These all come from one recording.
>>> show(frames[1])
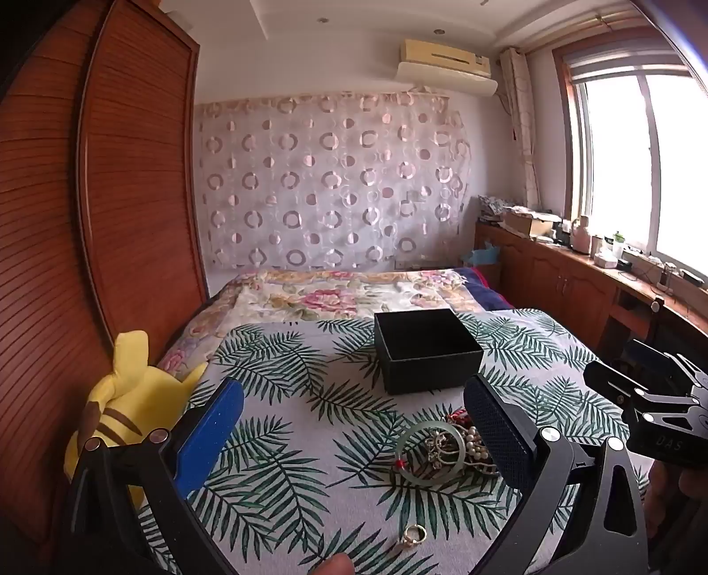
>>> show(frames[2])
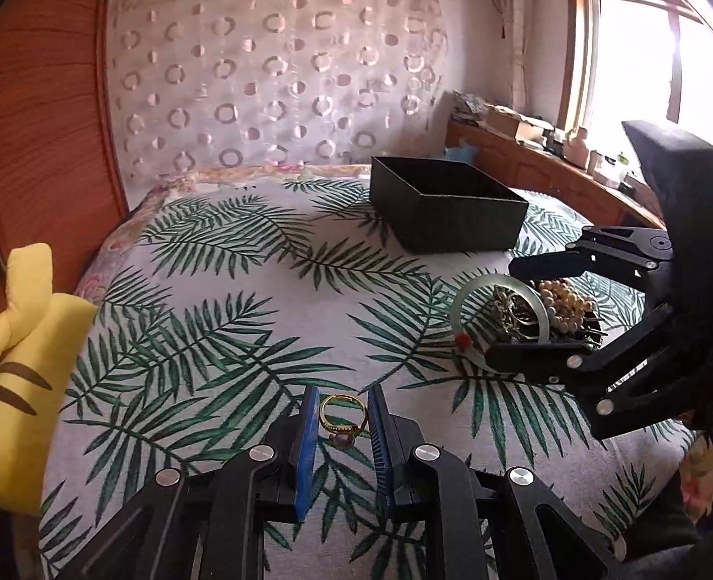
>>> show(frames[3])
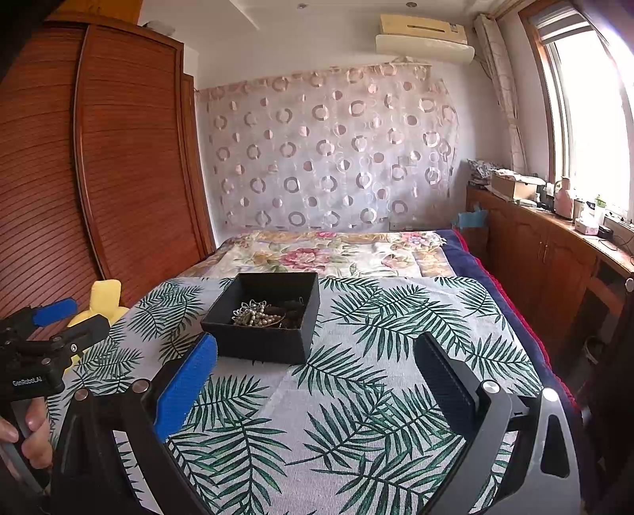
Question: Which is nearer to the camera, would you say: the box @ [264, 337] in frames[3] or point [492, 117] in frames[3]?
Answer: the box @ [264, 337] in frames[3]

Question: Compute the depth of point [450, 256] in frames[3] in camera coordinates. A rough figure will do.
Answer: 1.1 m

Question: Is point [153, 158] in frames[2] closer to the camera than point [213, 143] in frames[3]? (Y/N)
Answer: Y

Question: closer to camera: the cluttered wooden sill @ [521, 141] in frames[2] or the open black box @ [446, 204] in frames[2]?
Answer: the open black box

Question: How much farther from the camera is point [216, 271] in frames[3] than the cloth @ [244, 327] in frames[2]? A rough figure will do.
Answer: 0.9 m

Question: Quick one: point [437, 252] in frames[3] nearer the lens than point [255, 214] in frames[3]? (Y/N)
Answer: Y

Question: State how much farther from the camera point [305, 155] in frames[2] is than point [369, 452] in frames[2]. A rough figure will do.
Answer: 1.9 m

